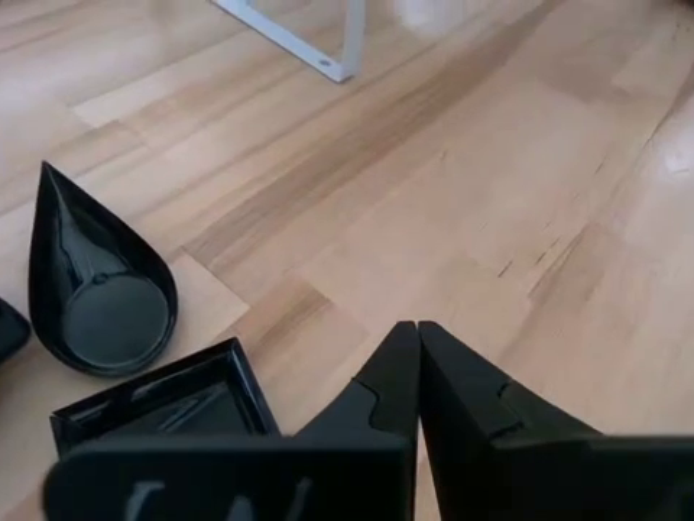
Where would you grab the glossy black teardrop plate at (101, 280), its left or right side, to pull it out toward the nearest side edge of the image?
(1) right (2) left

(2)

Bucketing x into two bins where bin 0 is the left half, which does the glossy black teardrop plate at (101, 280) fall in, column 0 or column 1?
(1) column 0 (2) column 1

(1)

